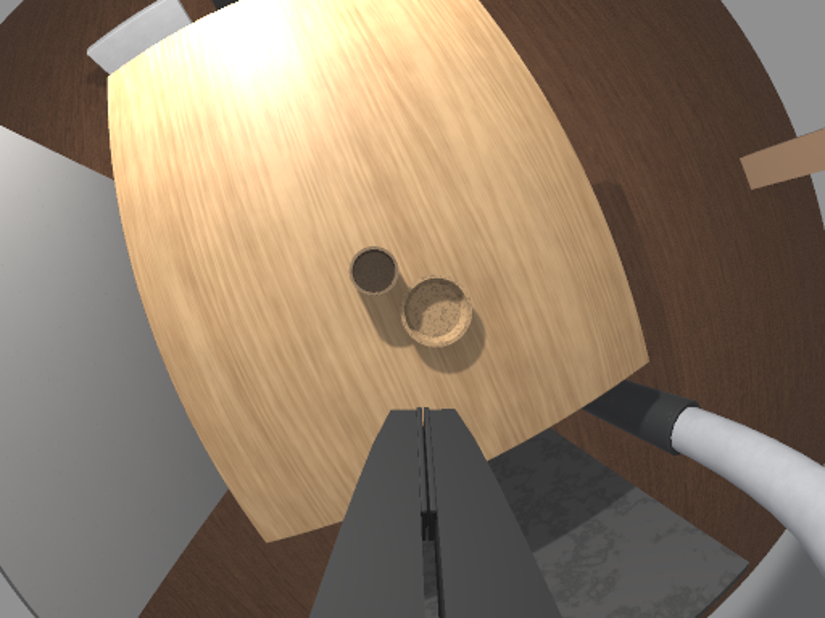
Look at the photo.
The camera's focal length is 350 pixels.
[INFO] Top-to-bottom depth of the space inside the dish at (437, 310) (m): 0.012 m
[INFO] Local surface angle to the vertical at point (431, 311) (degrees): 90 degrees
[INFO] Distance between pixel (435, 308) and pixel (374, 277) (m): 0.071 m
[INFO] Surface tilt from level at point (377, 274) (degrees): 0 degrees
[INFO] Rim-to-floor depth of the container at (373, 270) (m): 0.021 m
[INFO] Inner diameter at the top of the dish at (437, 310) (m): 0.066 m
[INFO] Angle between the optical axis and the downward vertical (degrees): 6 degrees
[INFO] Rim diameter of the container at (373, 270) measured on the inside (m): 0.042 m
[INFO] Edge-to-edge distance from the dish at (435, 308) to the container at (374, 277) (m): 0.013 m
